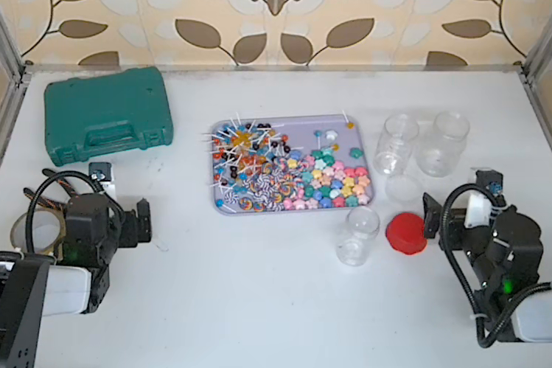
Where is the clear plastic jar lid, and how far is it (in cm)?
(401, 189), 104.0 cm
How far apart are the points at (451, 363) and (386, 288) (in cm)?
14.8
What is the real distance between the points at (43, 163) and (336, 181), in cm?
56.5
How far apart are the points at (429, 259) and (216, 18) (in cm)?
63.6
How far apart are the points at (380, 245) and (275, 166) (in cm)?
24.0
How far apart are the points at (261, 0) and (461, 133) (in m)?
0.470
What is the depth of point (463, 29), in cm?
118.0
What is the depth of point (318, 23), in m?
1.170
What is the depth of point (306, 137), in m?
1.101
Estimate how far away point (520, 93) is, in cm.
118.8
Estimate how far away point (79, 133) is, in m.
1.062
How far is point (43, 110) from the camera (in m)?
1.099
